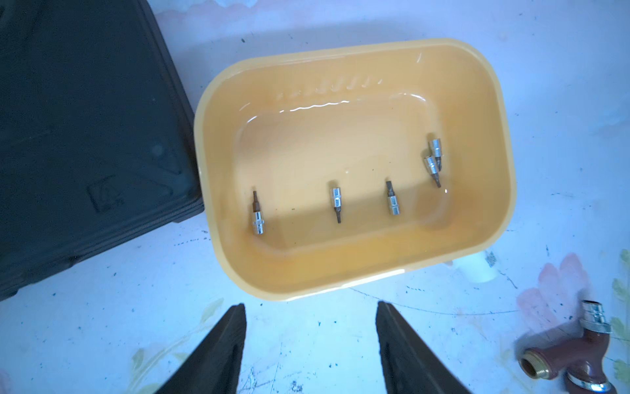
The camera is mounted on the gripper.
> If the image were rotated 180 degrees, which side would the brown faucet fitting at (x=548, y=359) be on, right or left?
left
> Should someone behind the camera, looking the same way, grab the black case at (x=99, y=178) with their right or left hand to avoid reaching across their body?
left
